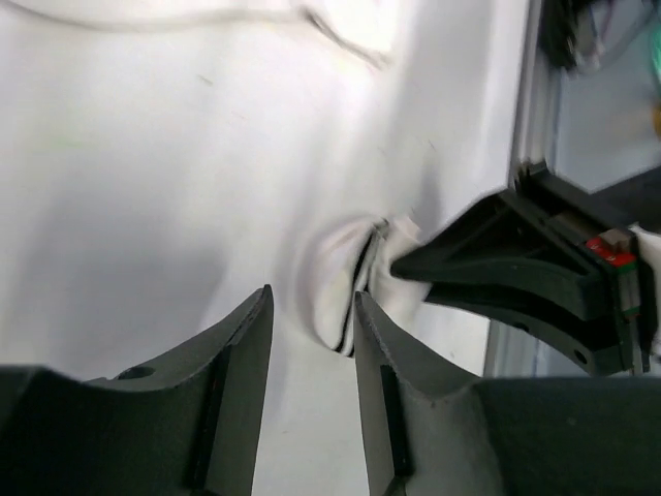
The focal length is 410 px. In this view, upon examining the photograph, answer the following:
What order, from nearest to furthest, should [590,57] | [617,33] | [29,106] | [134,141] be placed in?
[29,106]
[134,141]
[590,57]
[617,33]

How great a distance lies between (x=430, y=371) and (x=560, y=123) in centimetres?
49.3

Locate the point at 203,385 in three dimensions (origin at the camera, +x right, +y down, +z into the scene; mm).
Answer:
(-21, 23, 68)

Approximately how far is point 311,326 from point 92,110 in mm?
151

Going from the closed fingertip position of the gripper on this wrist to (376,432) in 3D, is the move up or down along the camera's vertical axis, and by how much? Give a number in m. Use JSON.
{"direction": "down", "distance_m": 0.018}

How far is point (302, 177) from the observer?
0.23m

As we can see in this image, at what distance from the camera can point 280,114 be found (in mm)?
229

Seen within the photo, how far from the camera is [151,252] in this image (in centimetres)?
18.2

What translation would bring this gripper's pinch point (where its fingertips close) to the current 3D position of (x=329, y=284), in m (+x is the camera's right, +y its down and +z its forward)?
(0.006, 0.003, 0.094)

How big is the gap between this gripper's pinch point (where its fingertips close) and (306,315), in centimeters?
8.5

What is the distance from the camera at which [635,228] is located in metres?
0.16

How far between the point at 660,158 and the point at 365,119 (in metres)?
0.76

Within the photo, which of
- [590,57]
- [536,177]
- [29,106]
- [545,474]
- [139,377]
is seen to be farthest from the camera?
[590,57]

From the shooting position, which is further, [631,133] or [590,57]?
[631,133]

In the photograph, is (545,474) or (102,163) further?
(102,163)

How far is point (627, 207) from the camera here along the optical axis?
183 mm

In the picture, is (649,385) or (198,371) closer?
(649,385)

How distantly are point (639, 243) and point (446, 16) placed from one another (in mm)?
269

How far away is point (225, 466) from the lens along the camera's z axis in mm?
83

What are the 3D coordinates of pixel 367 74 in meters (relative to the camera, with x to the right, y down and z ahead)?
(0.026, -0.119, 0.274)

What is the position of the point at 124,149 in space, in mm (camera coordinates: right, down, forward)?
(-90, -45, 177)

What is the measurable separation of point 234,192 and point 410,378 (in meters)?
0.16

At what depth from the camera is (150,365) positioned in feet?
0.26

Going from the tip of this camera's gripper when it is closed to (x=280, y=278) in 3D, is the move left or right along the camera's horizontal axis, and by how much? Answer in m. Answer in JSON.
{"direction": "left", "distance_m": 0.021}

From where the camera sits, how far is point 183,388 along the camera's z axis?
0.198 ft

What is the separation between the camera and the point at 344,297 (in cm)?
24.9
